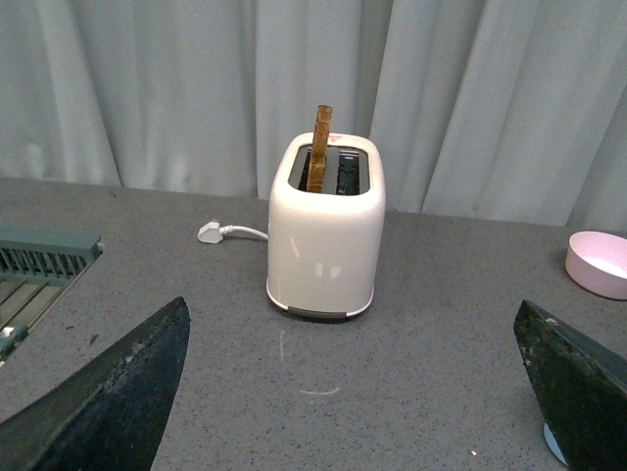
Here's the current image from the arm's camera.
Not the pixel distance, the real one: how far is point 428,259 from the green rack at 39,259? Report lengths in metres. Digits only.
0.60
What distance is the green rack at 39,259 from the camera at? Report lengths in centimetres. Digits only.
59
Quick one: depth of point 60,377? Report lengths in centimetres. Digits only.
39
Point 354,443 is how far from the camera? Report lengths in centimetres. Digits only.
36
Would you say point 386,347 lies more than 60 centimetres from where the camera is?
no
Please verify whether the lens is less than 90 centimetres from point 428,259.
yes
